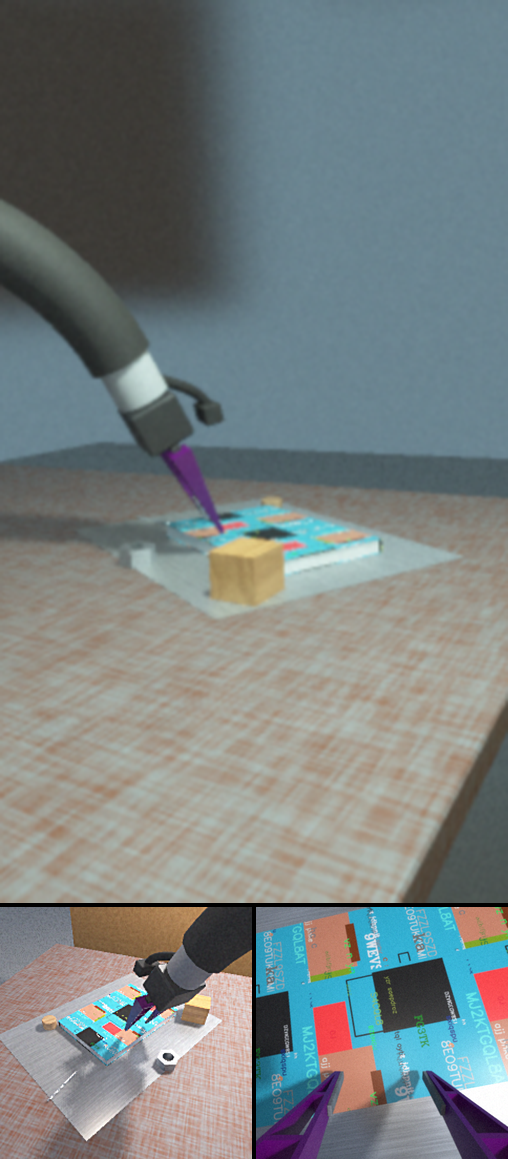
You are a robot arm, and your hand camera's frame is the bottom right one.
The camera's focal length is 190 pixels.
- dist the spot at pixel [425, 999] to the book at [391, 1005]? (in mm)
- My estimate is 27 mm.
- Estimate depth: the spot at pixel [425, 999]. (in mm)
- The camera is 148 mm from the spot at pixel [425, 999].
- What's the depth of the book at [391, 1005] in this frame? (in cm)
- It's 14.8 cm away.
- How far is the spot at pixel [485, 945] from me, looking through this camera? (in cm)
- 15.4 cm, roughly.
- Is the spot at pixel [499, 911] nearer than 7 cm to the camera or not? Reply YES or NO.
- NO
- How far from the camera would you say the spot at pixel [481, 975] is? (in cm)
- I'd estimate 14.9 cm.
